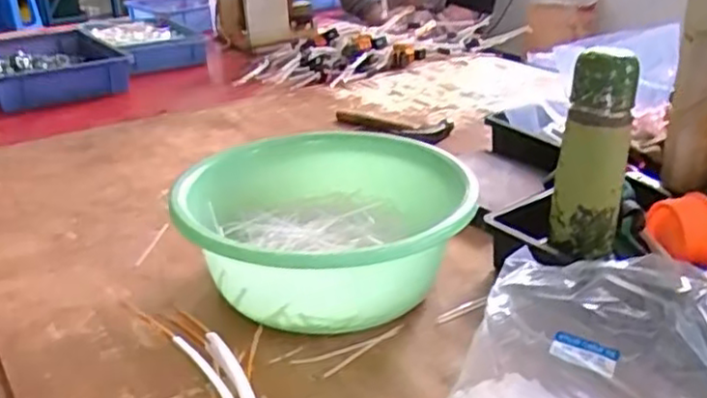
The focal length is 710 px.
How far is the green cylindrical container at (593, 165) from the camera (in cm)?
72.2
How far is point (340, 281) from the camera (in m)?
0.710
